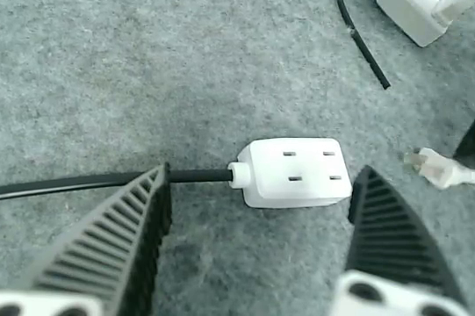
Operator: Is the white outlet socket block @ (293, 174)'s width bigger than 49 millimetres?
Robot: no
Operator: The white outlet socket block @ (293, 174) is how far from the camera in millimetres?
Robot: 178 millimetres
